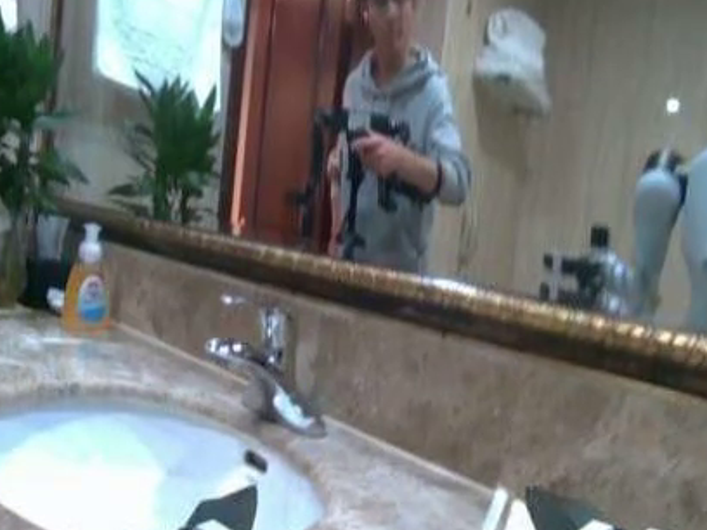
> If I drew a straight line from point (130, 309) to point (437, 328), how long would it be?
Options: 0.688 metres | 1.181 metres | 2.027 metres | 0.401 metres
0.688 metres
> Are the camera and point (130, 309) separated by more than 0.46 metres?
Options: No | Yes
Yes
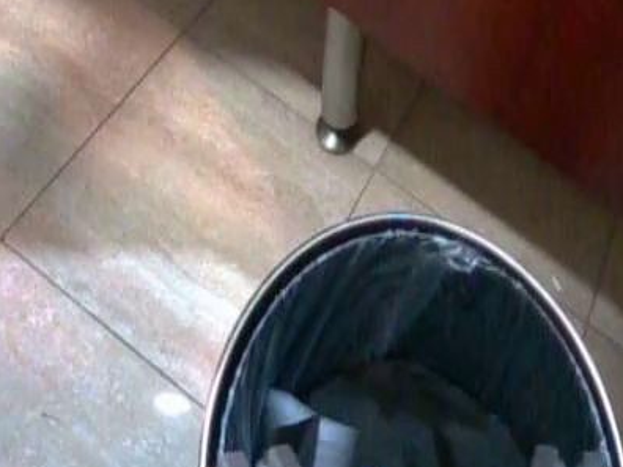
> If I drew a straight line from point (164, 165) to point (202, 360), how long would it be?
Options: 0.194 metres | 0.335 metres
0.194 metres
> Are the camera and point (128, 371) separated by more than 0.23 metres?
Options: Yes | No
Yes
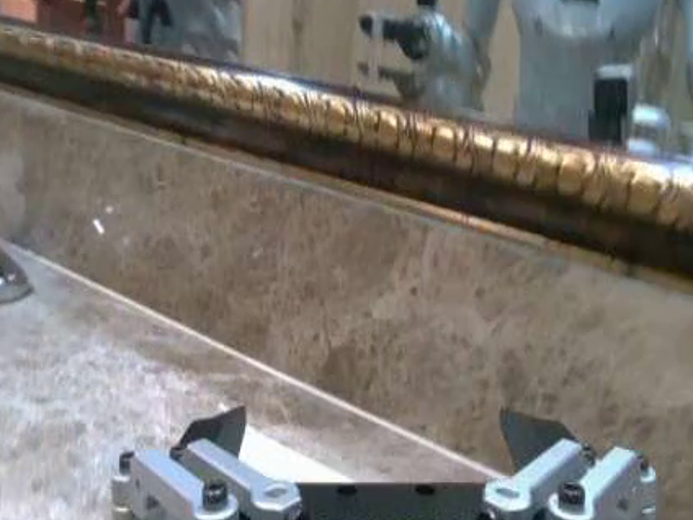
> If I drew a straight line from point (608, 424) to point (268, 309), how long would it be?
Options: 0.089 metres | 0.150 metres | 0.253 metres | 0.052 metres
0.253 metres
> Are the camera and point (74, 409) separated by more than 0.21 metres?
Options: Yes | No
Yes
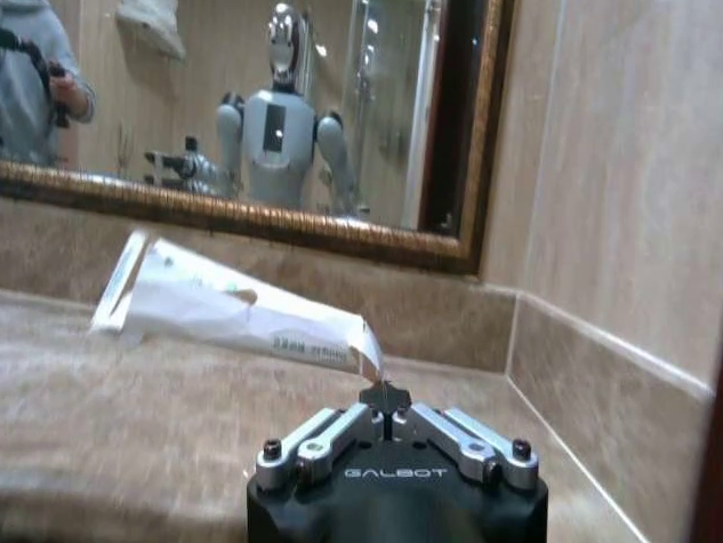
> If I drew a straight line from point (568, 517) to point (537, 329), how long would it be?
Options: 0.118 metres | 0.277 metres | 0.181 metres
0.277 metres
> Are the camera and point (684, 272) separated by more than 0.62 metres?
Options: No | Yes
No
